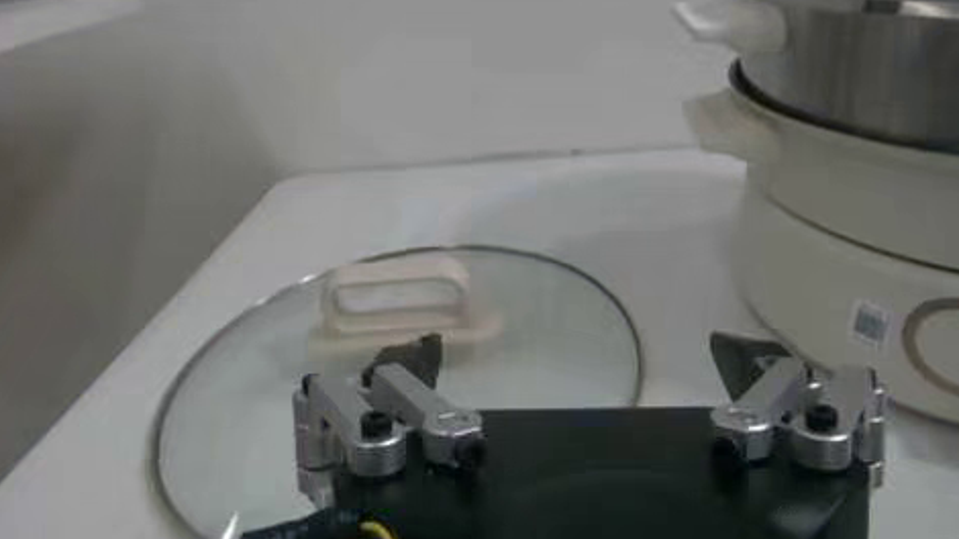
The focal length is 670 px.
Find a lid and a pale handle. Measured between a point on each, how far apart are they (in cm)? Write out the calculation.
Lid: pixel (551, 358), depth ≈ 40.7 cm
Pale handle: pixel (733, 21), depth ≈ 34.1 cm
Gap across the image ≈ 20.9 cm
Depth gap = 40.7 - 34.1 = 6.6 cm
Straight-line distance = sqrt(gap across the image^2 + depth gap^2) = sqrt(20.9^2 + 6.6^2) = 21.9 cm
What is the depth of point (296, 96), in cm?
68.4
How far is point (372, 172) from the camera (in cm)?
70.7
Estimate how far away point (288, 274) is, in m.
0.53
